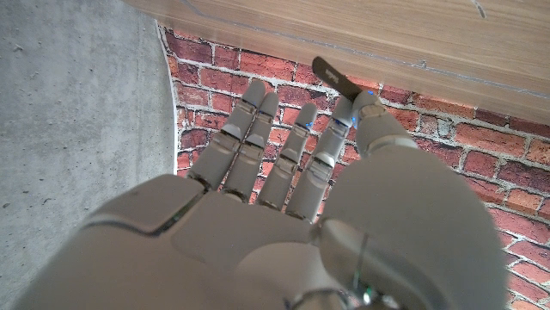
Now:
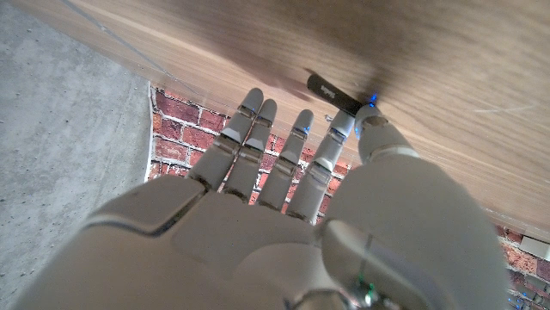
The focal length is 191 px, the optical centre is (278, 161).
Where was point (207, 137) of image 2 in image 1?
[224, 77]
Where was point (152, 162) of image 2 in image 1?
[178, 108]
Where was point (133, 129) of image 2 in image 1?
[153, 76]
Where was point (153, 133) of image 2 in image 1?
[172, 78]
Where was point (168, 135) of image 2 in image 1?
[187, 80]
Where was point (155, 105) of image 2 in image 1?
[167, 47]
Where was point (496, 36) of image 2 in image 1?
out of view
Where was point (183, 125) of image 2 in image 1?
[199, 67]
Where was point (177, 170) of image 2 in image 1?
[202, 116]
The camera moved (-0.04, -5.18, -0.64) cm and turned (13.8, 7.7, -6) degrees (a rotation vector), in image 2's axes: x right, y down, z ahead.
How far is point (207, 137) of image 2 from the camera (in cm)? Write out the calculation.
In image 1: (224, 77)
Lens distortion: small, but non-square pixels can throw off triangulation
Estimated depth ≈ 70.6 cm
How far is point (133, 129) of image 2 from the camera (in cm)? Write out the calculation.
In image 1: (153, 76)
Lens distortion: small, but non-square pixels can throw off triangulation
Estimated depth ≈ 57.3 cm
